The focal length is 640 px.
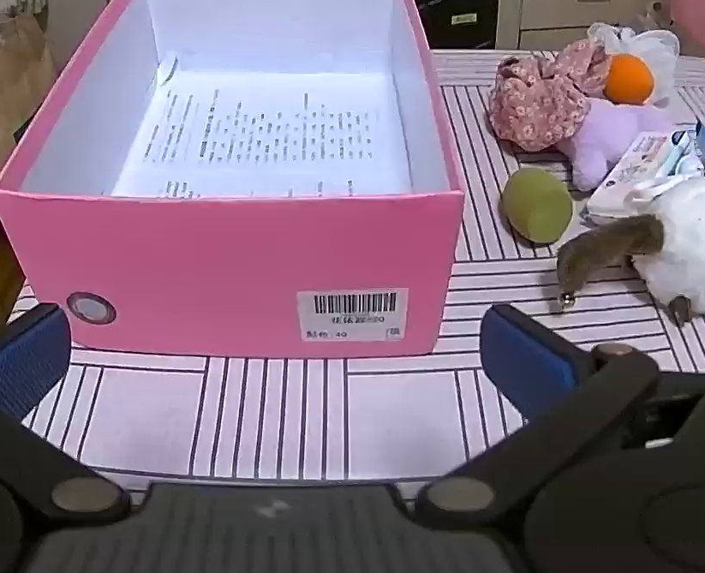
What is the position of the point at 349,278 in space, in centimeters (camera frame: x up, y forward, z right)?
(0.3, 28.0, -0.1)

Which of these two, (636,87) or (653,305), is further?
(636,87)

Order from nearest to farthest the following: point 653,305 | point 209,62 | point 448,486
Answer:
point 448,486 → point 653,305 → point 209,62

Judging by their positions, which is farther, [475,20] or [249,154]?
[475,20]

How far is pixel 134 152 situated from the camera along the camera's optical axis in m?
0.441

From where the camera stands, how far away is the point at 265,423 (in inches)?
12.07

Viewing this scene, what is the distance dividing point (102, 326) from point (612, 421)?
0.922 feet

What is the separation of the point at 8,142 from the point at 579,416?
1184 mm

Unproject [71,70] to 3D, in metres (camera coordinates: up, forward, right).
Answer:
(0.120, 0.325, -0.160)

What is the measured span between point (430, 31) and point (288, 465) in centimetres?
88.1

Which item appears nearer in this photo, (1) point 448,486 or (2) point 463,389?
(1) point 448,486

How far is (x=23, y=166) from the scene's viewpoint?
0.905 ft

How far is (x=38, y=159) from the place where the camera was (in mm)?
292

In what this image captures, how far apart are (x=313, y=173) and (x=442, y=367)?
0.171 meters

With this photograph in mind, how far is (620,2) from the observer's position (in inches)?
49.47

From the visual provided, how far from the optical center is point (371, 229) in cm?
25.8

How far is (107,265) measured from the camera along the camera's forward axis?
0.275 metres

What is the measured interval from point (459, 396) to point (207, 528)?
0.270m

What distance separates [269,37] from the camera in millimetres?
486

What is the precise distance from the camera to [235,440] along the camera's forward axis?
29.9 centimetres

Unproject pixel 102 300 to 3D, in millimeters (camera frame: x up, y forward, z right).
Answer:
(-9, 294, -120)

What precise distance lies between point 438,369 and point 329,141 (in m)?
0.202

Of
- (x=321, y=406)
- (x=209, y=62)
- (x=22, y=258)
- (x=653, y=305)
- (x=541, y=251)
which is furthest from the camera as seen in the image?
(x=209, y=62)
